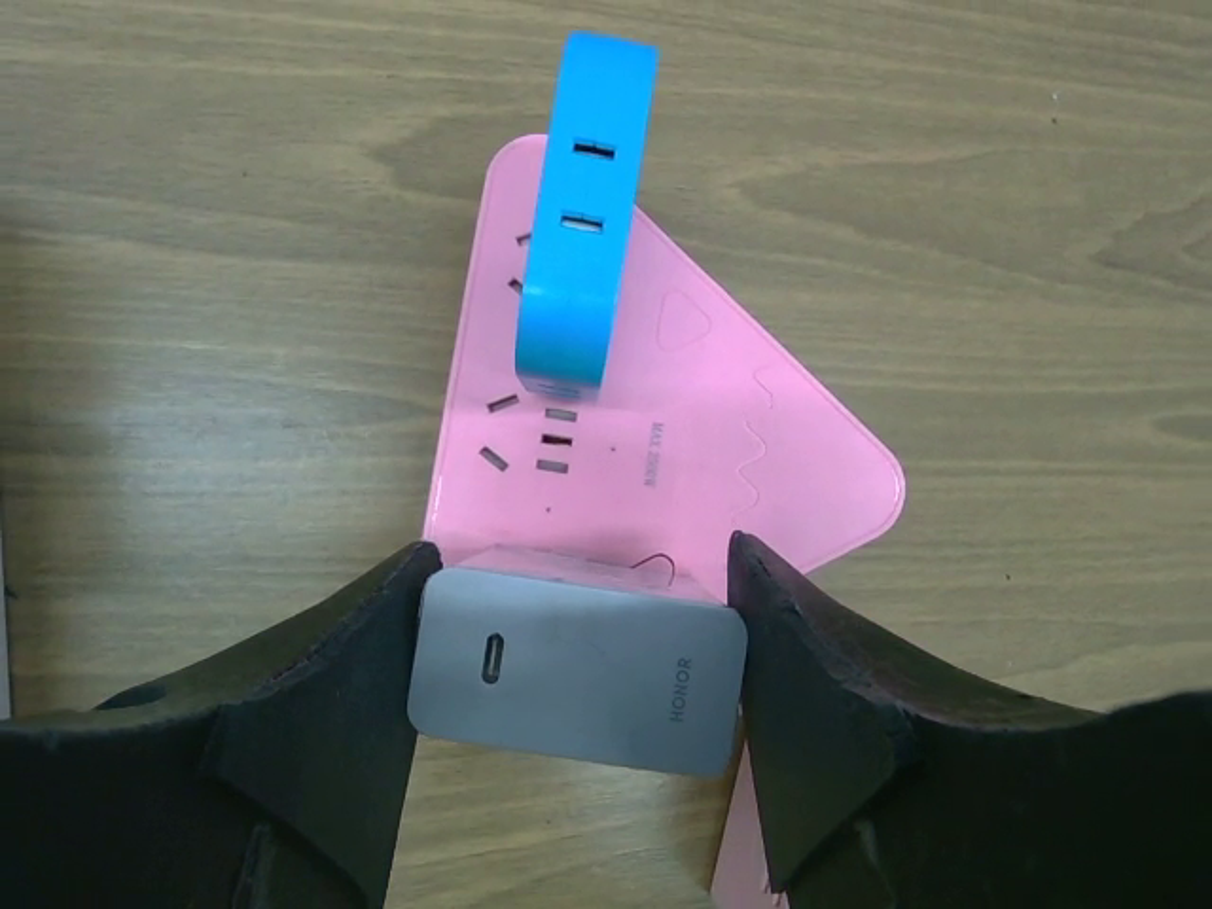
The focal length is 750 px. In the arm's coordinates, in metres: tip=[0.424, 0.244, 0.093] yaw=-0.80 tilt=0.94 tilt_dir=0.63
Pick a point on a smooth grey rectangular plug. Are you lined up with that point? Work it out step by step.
Smooth grey rectangular plug: pixel (578, 684)
Spot straight below the gripper: (583, 556)
Error right in the image ~ -0.004 m
Error up in the image ~ -0.020 m
Image right, in the arm's axes = (cos(yaw), sin(yaw)) = (cos(-0.80), sin(-0.80)) = (0.697, -0.717)
Image up, in the arm's axes = (-sin(yaw), cos(yaw)) = (0.717, 0.697)
Move = error right * image right + error up * image up = -0.004 * (0.697, -0.717) + (-0.020) * (0.717, 0.697) = (-0.017, -0.011) m
New position = tip + move = (0.424, 0.244) + (-0.017, -0.011) = (0.407, 0.233) m
Length of the move = sqrt((-0.017)**2 + (-0.011)**2) = 0.02025 m
Lined up (within 0.02 m)? 0.02025 >= 0.02, so no
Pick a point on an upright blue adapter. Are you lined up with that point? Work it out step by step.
Upright blue adapter: pixel (591, 209)
Spot straight below the gripper: (583, 556)
Error right in the image ~ -0.001 m
Error up in the image ~ 0.059 m
Image right, in the arm's axes = (cos(yaw), sin(yaw)) = (cos(-0.80), sin(-0.80)) = (0.697, -0.717)
Image up, in the arm's axes = (-sin(yaw), cos(yaw)) = (0.717, 0.697)
Move = error right * image right + error up * image up = -0.001 * (0.697, -0.717) + 0.059 * (0.717, 0.697) = (0.042, 0.042) m
New position = tip + move = (0.424, 0.244) + (0.042, 0.042) = (0.466, 0.286) m
Length of the move = sqrt(0.042**2 + 0.042**2) = 0.059 m
Lined up (within 0.02 m)? 0.059 >= 0.02, so no
